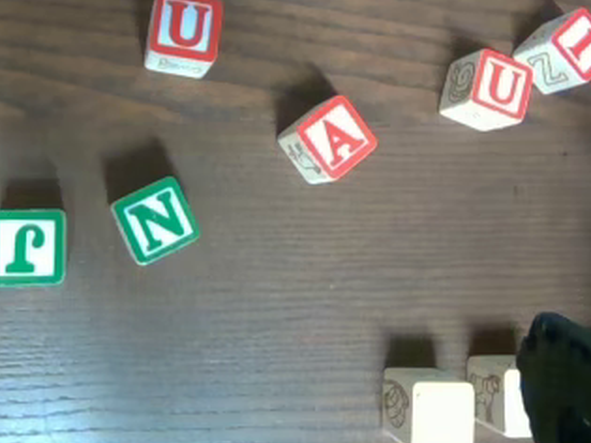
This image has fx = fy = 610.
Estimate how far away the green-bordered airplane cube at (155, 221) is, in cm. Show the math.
Physical span ≈ 3.1 cm
Opposite edges: (124, 237), (189, 205)
Apparent span = √((189 − 124)² + (237 − 205)²) = 72 px
Depth = focal length × physical span / apparent span = 610 × 3.1 / 72 = 26.3 cm
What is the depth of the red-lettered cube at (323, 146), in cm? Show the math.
Physical span ≈ 3.7 cm
Opposite edges: (297, 166), (360, 119)
Apparent span = √((360 − 297)² + (166 − 119)²) = 79 px
Depth = focal length × physical span / apparent span = 610 × 3.7 / 79 = 28.6 cm
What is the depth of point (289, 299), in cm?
29.7
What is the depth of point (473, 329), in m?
0.313
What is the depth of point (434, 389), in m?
0.271
